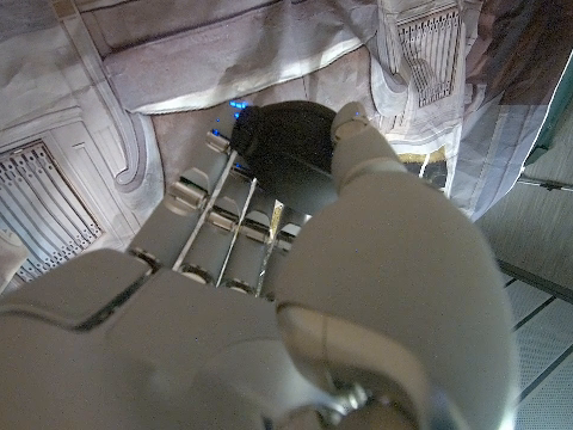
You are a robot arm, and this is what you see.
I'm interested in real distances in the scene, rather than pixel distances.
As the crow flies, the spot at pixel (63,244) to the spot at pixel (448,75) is 36 inches.
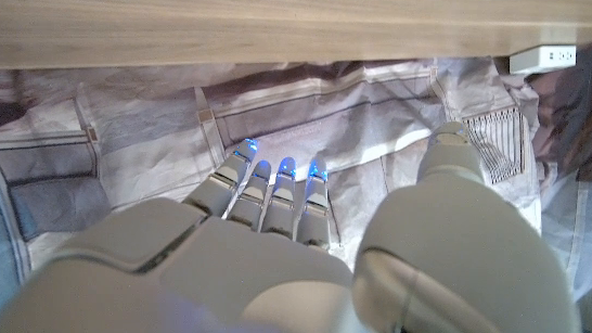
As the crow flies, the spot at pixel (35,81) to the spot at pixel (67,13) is 9 inches.
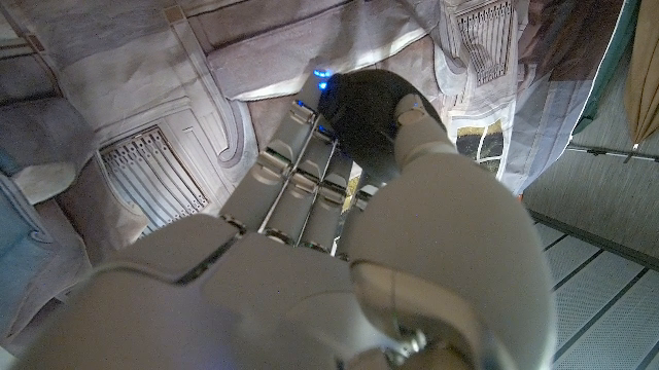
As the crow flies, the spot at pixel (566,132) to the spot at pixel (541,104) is 5 inches.
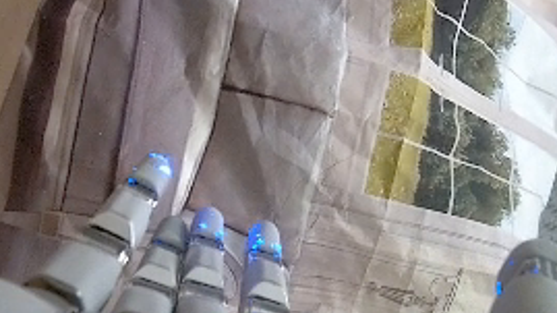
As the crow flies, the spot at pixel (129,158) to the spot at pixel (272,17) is 10 inches.
